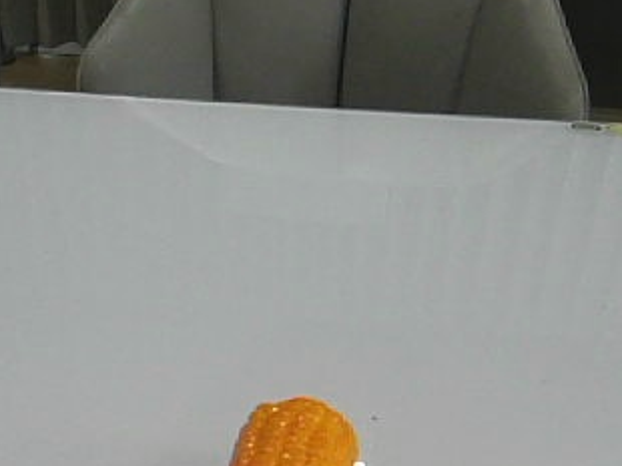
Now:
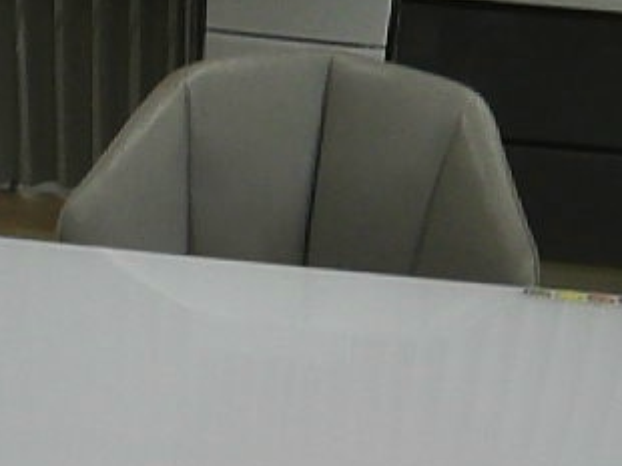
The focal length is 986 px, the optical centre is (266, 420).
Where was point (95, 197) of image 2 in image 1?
[115, 43]
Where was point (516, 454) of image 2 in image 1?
[558, 302]
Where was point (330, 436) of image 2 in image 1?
[364, 289]
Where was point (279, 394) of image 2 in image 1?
[312, 246]
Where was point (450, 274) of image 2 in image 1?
[491, 114]
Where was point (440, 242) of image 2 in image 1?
[481, 79]
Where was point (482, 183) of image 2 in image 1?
[527, 12]
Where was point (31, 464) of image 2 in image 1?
[60, 324]
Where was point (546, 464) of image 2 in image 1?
[589, 311]
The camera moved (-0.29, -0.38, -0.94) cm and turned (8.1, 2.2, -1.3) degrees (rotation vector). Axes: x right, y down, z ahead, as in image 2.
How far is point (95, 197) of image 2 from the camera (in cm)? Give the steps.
In image 1: (115, 43)
Lens distortion: small
Corrected for the turn = (115, 43) rotated by (-8.1, -2.2, 1.3) degrees = (90, 190)
Parallax in y = 190 - 197 = -7 px, too small to triangulate
Depth ≈ 97.2 cm
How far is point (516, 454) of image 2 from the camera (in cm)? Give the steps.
In image 1: (558, 302)
Lens distortion: small
Corrected for the turn = (558, 302) rotated by (-8.1, -2.2, 1.3) degrees = (516, 449)
Parallax in y = 449 - 454 = -5 px, too small to triangulate
Depth ≈ 59.5 cm
